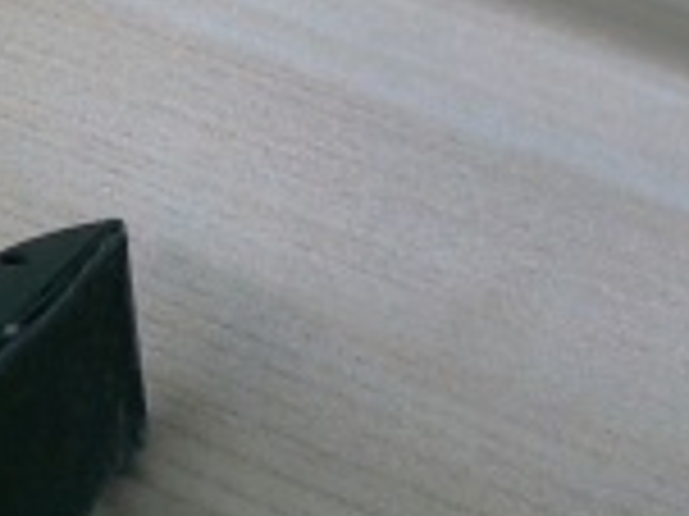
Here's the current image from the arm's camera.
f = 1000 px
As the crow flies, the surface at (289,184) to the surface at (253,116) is 0.011 meters.
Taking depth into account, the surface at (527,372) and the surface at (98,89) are 0.062 meters apart.
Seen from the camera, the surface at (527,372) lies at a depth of 0.102 meters.
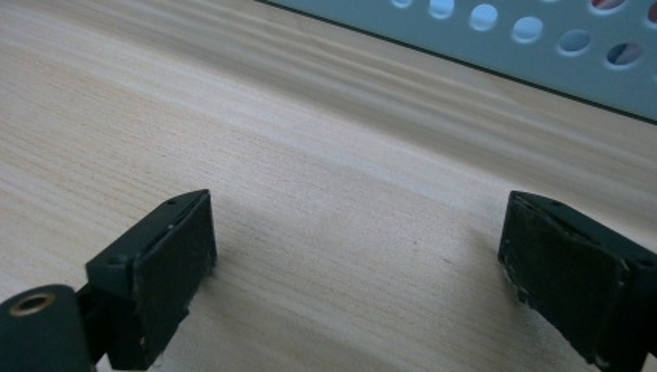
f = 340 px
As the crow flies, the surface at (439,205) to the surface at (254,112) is 0.074 meters.
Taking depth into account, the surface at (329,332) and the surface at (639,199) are 0.108 meters apart.
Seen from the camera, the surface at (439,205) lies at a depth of 0.108 meters.
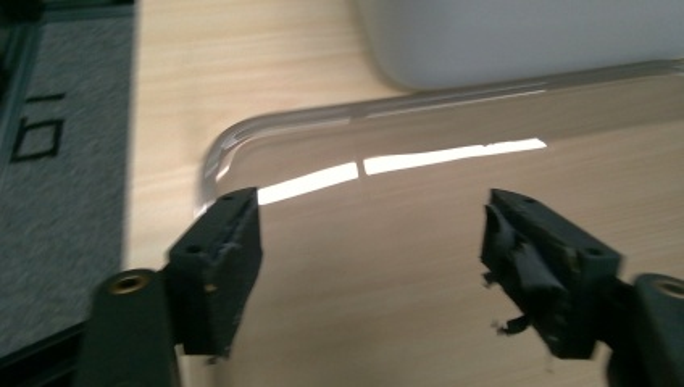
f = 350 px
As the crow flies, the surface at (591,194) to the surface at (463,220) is 0.072 meters.
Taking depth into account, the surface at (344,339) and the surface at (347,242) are 0.042 meters apart.
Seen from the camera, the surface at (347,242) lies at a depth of 0.165 meters.
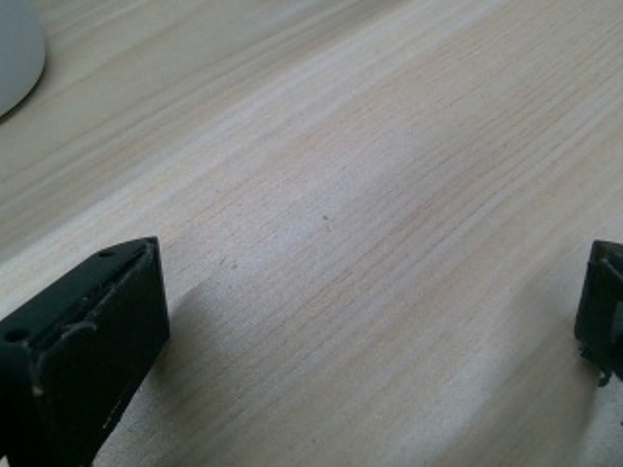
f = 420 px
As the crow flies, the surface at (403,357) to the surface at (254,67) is 0.097 meters.
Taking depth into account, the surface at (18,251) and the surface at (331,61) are 0.102 meters apart.
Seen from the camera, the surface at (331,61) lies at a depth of 0.133 meters.
